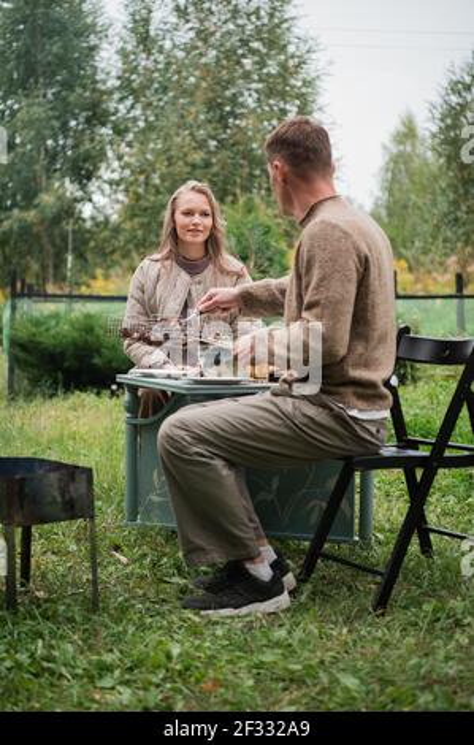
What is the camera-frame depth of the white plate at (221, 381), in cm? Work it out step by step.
Edge pixels: (186, 381), (255, 381)
True size parallel to the image plane: about 29.2 cm
Size in pixels = 255 - 186 = 69 px
Focal length: about 1210 px
Depth = focal length * true size / size in pixels = 1210 * 29.2 / 69 = 512.1 cm
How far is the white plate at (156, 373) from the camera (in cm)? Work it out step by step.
Edge pixels: (128, 373), (185, 374)
True size parallel to the image plane: about 24.8 cm
Size in pixels = sqrt((185 - 128)^2 + (374 - 373)^2) = 57 px
Depth = focal length * true size / size in pixels = 1210 * 24.8 / 57 = 526.5 cm
